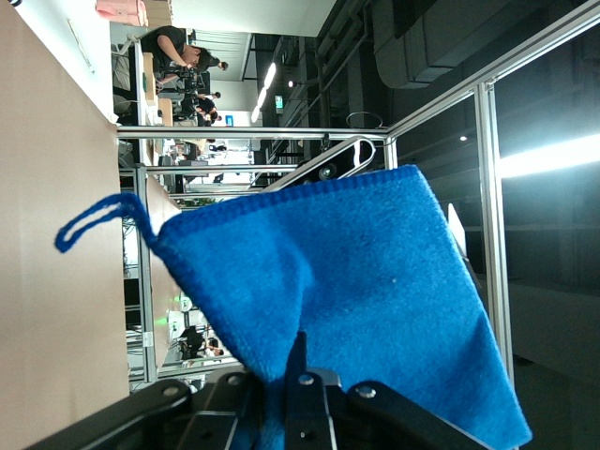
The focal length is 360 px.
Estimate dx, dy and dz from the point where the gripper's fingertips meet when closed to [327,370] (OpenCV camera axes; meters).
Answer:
(0.019, -0.012, -0.035)

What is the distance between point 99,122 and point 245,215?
1.20 metres

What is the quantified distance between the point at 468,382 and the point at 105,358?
3.950 ft

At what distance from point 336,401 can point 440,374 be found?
0.248 ft

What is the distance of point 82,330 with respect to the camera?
92.0 centimetres

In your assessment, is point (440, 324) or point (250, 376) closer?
point (250, 376)

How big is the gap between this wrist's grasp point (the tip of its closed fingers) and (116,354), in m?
1.28

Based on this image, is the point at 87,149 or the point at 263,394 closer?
the point at 263,394

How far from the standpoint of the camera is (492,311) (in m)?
0.94

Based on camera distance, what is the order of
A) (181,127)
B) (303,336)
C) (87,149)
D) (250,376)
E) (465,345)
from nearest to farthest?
(250,376) < (303,336) < (465,345) < (87,149) < (181,127)

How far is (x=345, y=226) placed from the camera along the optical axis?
0.519 feet

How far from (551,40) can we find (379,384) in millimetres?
944

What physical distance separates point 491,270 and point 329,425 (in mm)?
974

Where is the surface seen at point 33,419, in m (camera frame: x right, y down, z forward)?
(-0.492, 0.348, 0.659)

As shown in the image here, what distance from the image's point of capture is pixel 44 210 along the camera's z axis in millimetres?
737

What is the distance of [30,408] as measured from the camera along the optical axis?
65.4 centimetres

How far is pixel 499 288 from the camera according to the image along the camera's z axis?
3.036 feet

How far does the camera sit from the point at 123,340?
1319 mm

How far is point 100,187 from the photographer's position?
43.93 inches

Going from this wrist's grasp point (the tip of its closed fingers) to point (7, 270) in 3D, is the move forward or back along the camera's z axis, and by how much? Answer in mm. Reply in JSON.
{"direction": "forward", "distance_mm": 436}

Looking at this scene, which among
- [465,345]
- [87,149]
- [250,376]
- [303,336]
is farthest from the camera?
[87,149]

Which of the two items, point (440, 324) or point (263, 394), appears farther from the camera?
point (440, 324)

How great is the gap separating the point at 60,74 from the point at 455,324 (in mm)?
1011

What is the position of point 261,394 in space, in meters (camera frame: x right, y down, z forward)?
(-0.014, 0.057, 0.124)

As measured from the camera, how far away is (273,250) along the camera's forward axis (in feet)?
0.47

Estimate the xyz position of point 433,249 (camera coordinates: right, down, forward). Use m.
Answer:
(0.062, 0.010, 0.173)

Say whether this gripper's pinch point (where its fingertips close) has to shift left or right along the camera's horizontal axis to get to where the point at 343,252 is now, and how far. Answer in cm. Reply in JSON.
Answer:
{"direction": "right", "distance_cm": 2.8}
